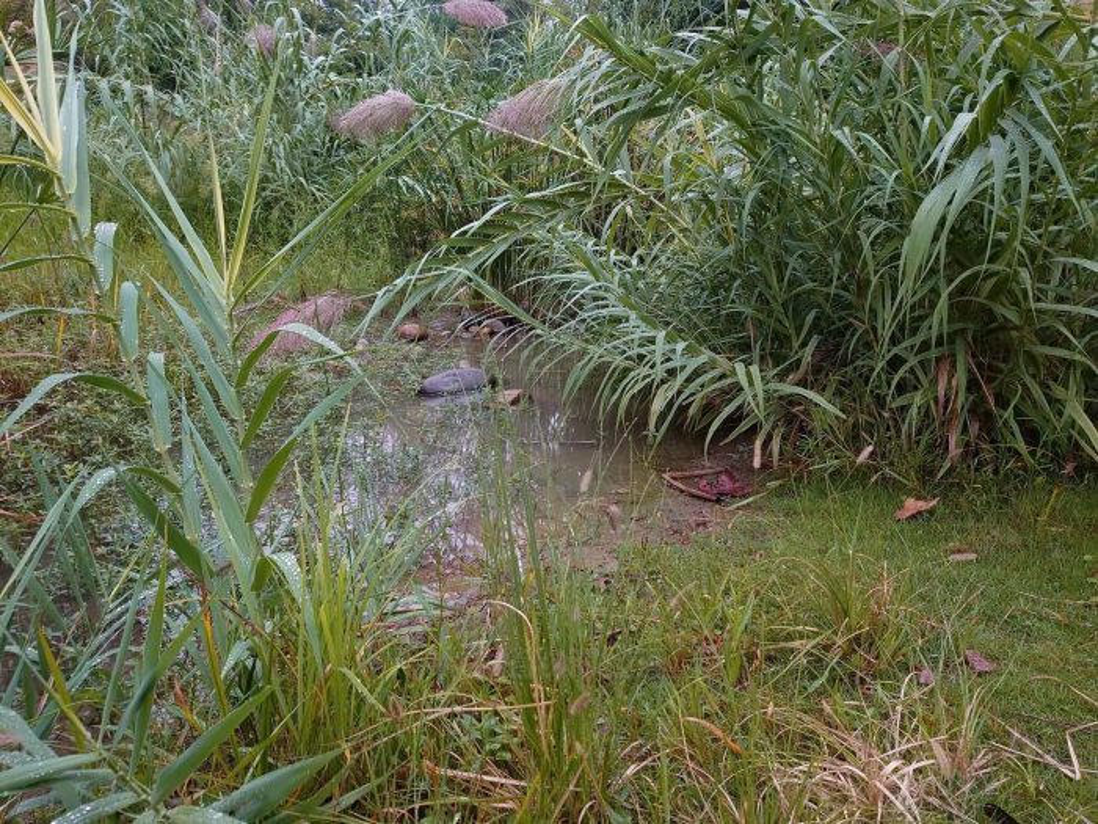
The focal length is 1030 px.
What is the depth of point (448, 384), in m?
4.11
